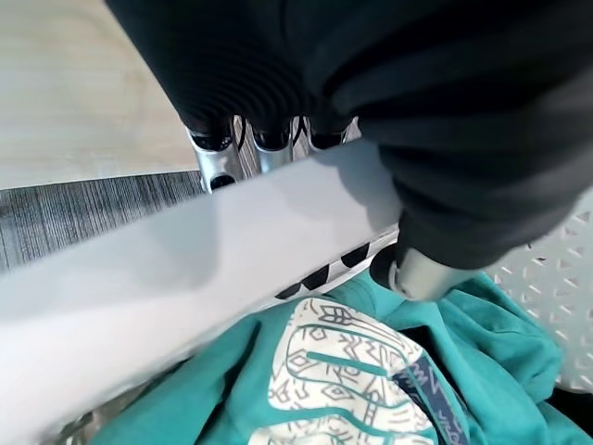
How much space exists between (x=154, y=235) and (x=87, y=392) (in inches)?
1.63

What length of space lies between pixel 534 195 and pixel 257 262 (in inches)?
2.53

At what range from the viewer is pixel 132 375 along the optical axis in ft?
0.242

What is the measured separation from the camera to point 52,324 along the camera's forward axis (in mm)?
68

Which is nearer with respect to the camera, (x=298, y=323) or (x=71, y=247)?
(x=71, y=247)

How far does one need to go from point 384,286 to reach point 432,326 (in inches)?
1.67

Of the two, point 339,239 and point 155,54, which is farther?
point 339,239

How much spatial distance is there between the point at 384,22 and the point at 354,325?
0.306 ft

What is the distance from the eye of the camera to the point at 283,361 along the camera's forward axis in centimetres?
9.9

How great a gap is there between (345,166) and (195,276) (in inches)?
2.06

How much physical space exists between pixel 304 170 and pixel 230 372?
0.230ft

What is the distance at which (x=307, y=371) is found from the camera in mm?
100

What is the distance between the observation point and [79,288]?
69 millimetres

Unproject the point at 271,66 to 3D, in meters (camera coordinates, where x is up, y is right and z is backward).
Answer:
(0.037, -0.007, -0.062)

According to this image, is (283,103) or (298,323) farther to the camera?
(298,323)

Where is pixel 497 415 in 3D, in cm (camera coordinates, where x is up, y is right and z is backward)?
(-7.3, 8.0, -12.0)

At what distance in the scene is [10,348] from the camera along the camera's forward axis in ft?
0.212

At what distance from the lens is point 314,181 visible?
0.277 ft

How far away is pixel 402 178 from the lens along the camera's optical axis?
6.9 cm

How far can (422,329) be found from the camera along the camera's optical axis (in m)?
0.140

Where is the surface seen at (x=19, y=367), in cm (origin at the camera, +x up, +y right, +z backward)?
(-2.9, -6.4, -6.5)
